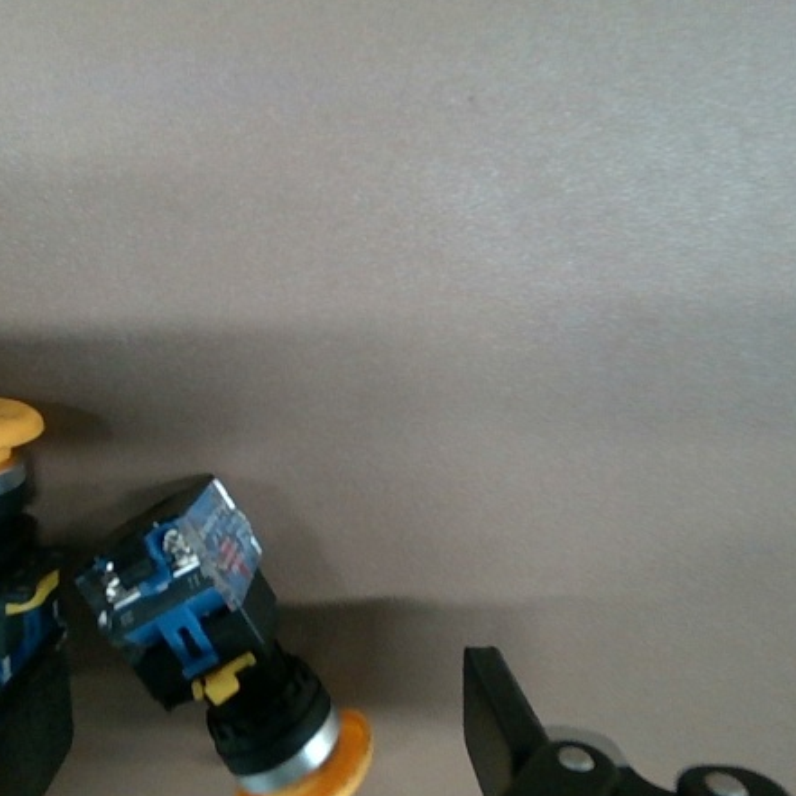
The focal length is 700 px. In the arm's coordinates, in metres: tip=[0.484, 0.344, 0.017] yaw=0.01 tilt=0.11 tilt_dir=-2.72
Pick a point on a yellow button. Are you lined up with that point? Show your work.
Yellow button: at (228, 668)
Going straight down, the gripper lands at: (266, 665)
Gap right in the picture ≈ -0.006 m
Gap up in the picture ≈ 0.007 m
Picture right, in the arm's axes = (cos(yaw), sin(yaw)) = (cos(0.01), sin(0.01)) = (1.000, 0.010)
Picture up, in the arm's axes = (-sin(yaw), cos(yaw)) = (-0.010, 1.000)
Move = gap right * picture right + gap up * picture up = -0.006 * (1.000, 0.010) + 0.007 * (-0.010, 1.000) = (-0.006, 0.007) m
New position = tip + move = (0.484, 0.344) + (-0.006, 0.007) = (0.478, 0.351) m
Length of the move = sqrt((-0.006)^2 + 0.007^2) = 0.009 m
Lined up (within 0.02 m)? 0.009 < 0.02, so yes
